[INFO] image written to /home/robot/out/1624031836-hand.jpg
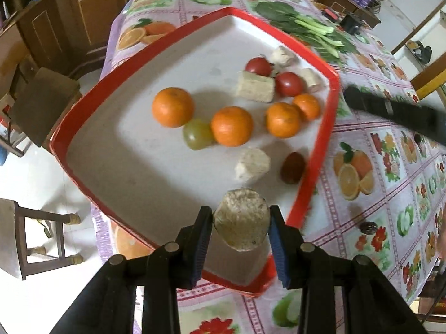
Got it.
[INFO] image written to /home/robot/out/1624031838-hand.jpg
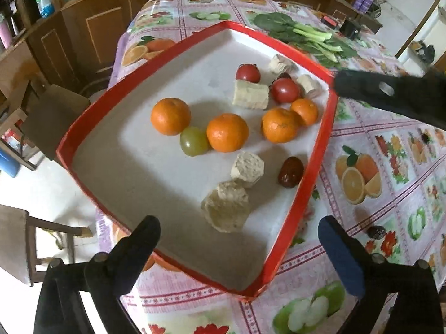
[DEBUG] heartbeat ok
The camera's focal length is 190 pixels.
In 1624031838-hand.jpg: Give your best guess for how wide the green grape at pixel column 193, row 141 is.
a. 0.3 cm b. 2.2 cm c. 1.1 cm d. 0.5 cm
b
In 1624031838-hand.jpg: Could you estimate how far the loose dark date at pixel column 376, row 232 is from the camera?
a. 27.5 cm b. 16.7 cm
b
